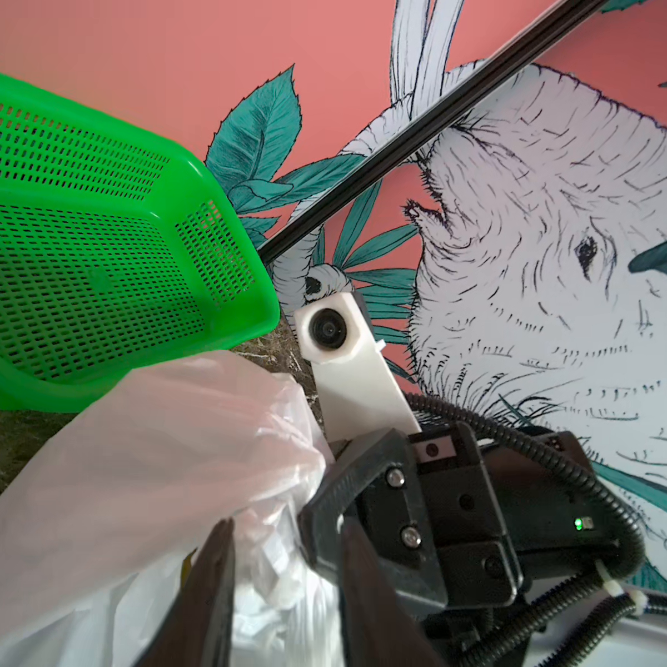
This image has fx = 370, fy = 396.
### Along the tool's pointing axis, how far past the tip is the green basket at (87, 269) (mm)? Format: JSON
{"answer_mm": 324}

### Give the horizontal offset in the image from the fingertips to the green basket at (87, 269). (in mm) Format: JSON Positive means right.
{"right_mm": -208}

